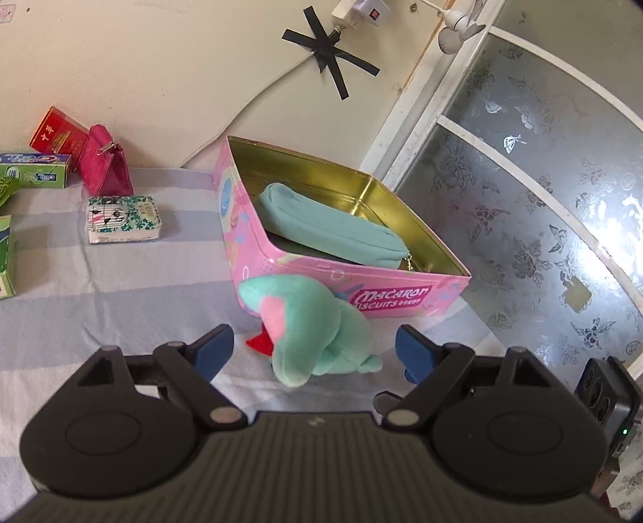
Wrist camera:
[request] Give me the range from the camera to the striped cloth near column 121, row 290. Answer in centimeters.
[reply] Approx. 20.4 centimeters.
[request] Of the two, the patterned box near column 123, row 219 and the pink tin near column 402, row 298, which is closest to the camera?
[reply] The patterned box.
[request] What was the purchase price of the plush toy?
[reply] The photo cannot show that.
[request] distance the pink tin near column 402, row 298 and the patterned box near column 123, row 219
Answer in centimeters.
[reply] Approx. 29.6 centimeters.
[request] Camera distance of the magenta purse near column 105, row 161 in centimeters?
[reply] Approx. 25.0 centimeters.
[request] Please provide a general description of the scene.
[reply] A black gripper with blue pads faces a mint-green plush toy on a grey and white striped cloth. Behind the toy is an open pink container with a gold interior holding a teal pouch, and several small colourful items lie to the left. A pale wall and a frosted, patterned panel form the background.
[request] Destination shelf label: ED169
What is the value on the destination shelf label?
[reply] The destination shelf label is ED169.
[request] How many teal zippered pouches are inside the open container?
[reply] One.
